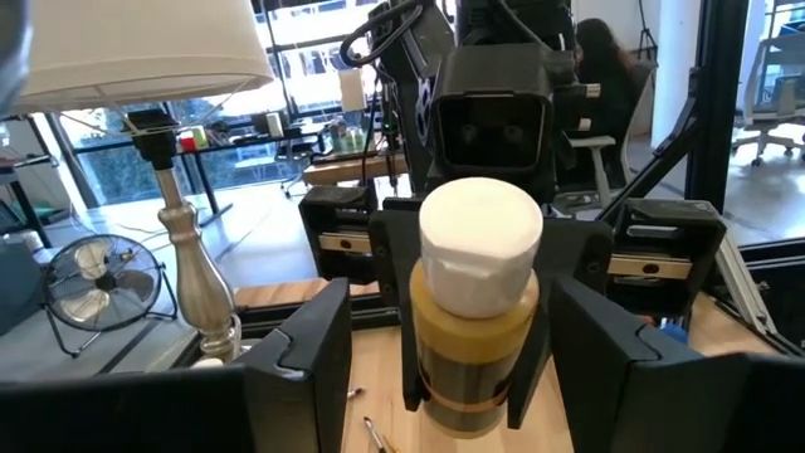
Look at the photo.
(1) In this picture, how far from the camera is the white cap at (x=479, y=214)?
Solution: Its depth is about 0.088 metres.
(2) How wide is the white cap at (x=479, y=214) from the gripper's point of view?
Solution: 0.024 metres or so.
